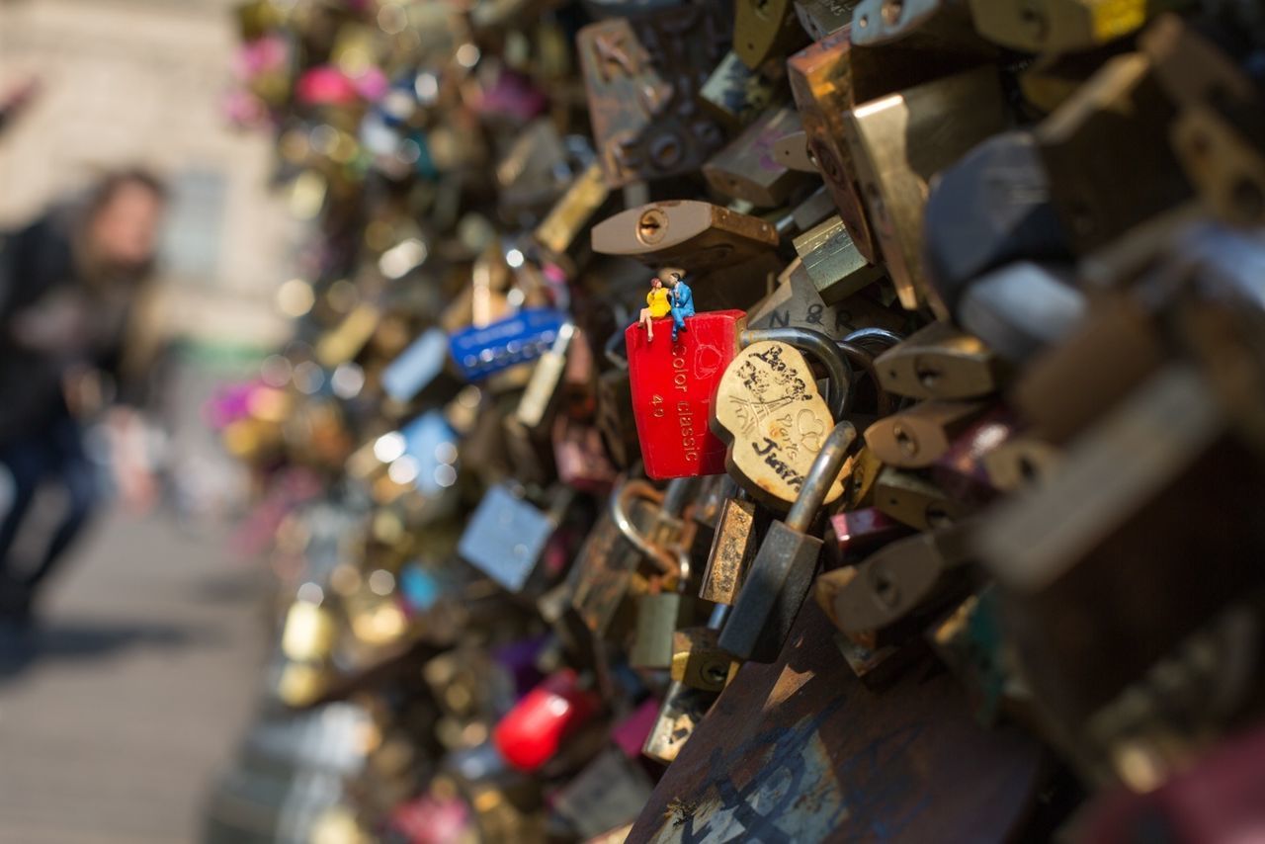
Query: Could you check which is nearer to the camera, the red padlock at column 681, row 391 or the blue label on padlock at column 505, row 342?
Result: red padlock
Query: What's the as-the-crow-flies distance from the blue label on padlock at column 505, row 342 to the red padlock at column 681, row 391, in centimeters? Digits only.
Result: 16.2
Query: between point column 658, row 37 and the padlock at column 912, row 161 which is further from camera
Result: point column 658, row 37
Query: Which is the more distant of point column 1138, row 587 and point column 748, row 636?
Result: point column 748, row 636
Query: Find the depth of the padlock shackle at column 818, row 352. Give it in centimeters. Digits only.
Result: 45.9
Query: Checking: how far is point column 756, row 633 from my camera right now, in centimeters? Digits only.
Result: 44.3
